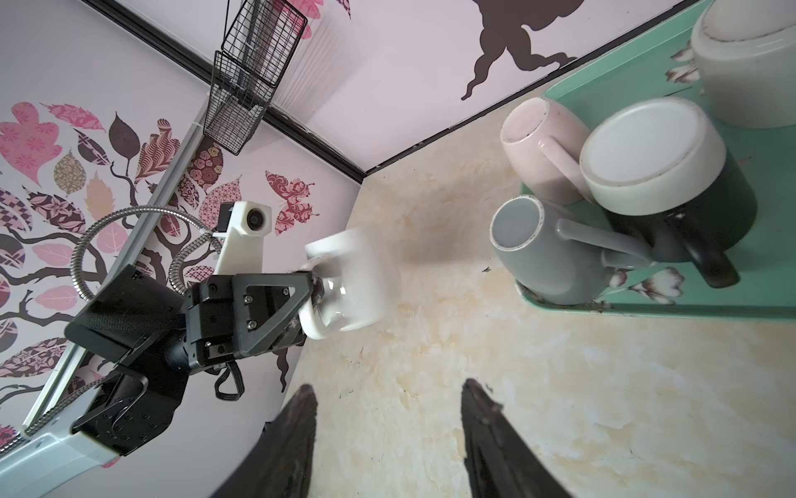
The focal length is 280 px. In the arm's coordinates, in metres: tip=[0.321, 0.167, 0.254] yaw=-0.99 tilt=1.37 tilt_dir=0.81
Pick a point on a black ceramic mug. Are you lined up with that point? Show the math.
Black ceramic mug: at (667, 182)
Spot straight below the gripper: (633, 471)
Offset right in the picture ~ 0.120 m
Offset up in the picture ~ 0.114 m
Picture right, in the arm's axes = (cos(yaw), sin(yaw)) = (cos(-0.99), sin(-0.99)) = (0.549, -0.836)
Picture up, in the arm's axes = (-sin(yaw), cos(yaw)) = (0.836, 0.549)
Move = offset right * picture right + offset up * picture up = 0.120 * (0.549, -0.836) + 0.114 * (0.836, 0.549) = (0.161, -0.038) m
Goal = tip + move = (0.321, 0.167) + (0.161, -0.038) = (0.482, 0.129) m
Length of the move = sqrt(0.161**2 + (-0.038)**2) = 0.165 m
Lined up (within 0.02 m)? 0.165 >= 0.02, so no
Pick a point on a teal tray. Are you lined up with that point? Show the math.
Teal tray: at (637, 73)
Spot straight below the gripper: (633, 471)
Offset right in the picture ~ 0.196 m
Offset up in the picture ~ 0.317 m
Picture right, in the arm's axes = (cos(yaw), sin(yaw)) = (cos(-0.99), sin(-0.99)) = (0.549, -0.836)
Picture up, in the arm's axes = (-sin(yaw), cos(yaw)) = (0.836, 0.549)
Move = offset right * picture right + offset up * picture up = 0.196 * (0.549, -0.836) + 0.317 * (0.836, 0.549) = (0.373, 0.010) m
Goal = tip + move = (0.321, 0.167) + (0.373, 0.010) = (0.694, 0.177) m
Length of the move = sqrt(0.373**2 + 0.010**2) = 0.373 m
Lined up (within 0.02 m)? 0.373 >= 0.02, so no
